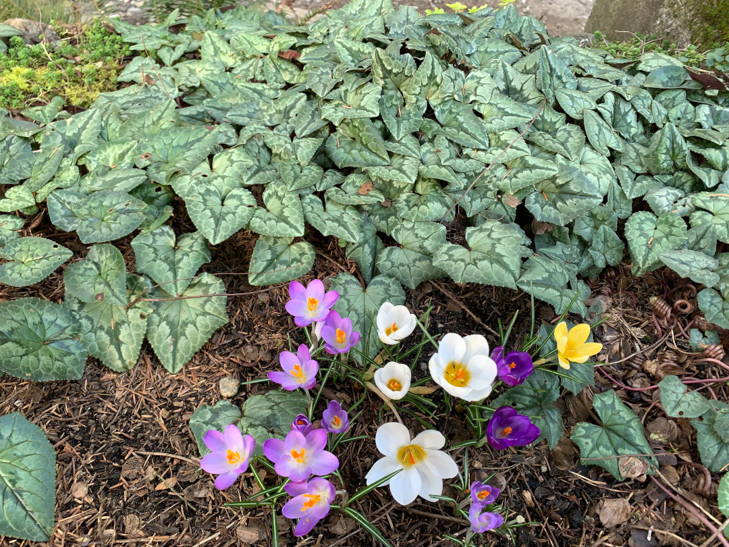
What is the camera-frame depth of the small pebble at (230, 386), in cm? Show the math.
Edges: (229, 376), (229, 397)
True span across the line of sight ≈ 1.9 cm
Span in pixels = 397 − 376 = 21 px
Focal length ≈ 560 px
Distance from the camera = focal length × true span ÷ span in pixels = 560 × 1.9 ÷ 21 = 50.7 cm
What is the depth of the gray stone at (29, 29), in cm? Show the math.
Edges: (0, 24), (58, 39)
True span across the line of sight ≈ 9.3 cm
Span in pixels = √((58 − 0)² + (39 − 24)²) = 60 px
Distance from the camera = focal length × true span ÷ span in pixels = 560 × 9.3 ÷ 60 = 86.8 cm
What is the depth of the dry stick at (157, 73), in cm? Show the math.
Edges: (140, 37), (171, 100)
True span across the line of sight ≈ 8.8 cm
Span in pixels = √((171 − 140)² + (100 − 37)²) = 70 px
Distance from the camera = focal length × true span ÷ span in pixels = 560 × 8.8 ÷ 70 = 70.4 cm
